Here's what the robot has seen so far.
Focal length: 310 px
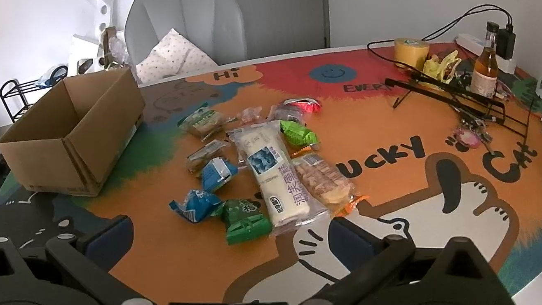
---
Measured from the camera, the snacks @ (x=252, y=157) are 33.7 cm away.
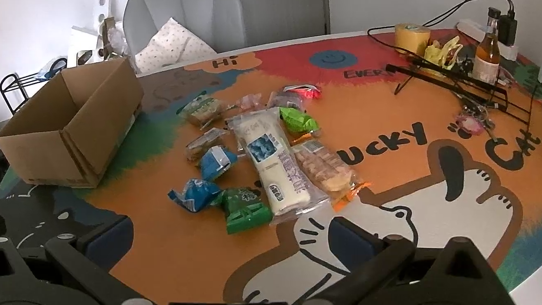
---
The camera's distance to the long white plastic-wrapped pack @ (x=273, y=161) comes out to 31.1 cm.
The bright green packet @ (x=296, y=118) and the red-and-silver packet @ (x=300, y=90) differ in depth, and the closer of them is the bright green packet.
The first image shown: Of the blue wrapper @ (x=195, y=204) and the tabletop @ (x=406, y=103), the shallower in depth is the blue wrapper.
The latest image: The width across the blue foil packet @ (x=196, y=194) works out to 3.8 cm.
